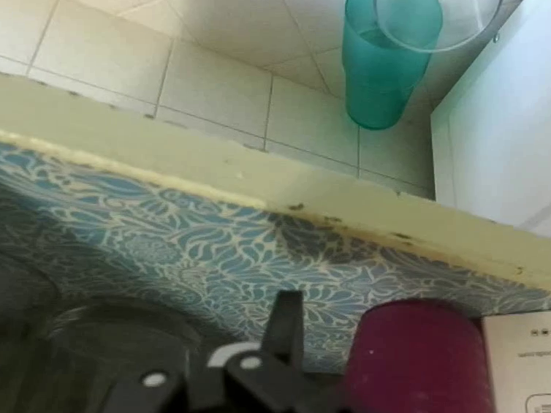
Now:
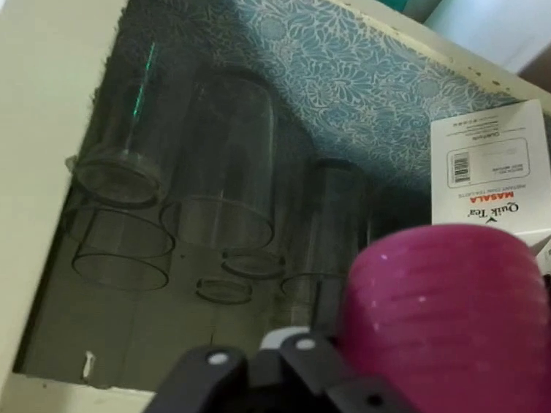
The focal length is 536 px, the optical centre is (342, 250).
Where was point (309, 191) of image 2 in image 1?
out of view
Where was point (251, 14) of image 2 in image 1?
[98, 234]
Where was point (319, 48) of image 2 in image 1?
[255, 269]
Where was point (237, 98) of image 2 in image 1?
[114, 354]
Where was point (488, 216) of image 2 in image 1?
out of view
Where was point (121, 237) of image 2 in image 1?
out of view
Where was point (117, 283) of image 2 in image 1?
out of view
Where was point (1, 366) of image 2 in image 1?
out of view
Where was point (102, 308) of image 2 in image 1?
out of view
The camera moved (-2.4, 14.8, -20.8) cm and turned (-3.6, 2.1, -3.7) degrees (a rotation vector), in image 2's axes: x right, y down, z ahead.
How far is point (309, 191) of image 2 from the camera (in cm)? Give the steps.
Same point in image 1: out of view, so can't triangulate
Estimated depth: about 52.8 cm
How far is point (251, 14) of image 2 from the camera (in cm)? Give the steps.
Same point in image 1: (98, 234)
Lens distortion: small
Without the rotation = (98, 234) rotated by (3.6, -2.1, 3.7) degrees = (75, 183)
Shift in x = 75 - 251 = -176 px
Pixels from centre = 75 - 342 = -267 px
Depth = (focal length * move right - pixels from centre * move ahead) / shift = (536 * (-2.4) - (-267) * (-20.8)) / (-176) = (-1286.4 - 5553.6) / (-176) = -6840 / (-176) = 38.9 cm
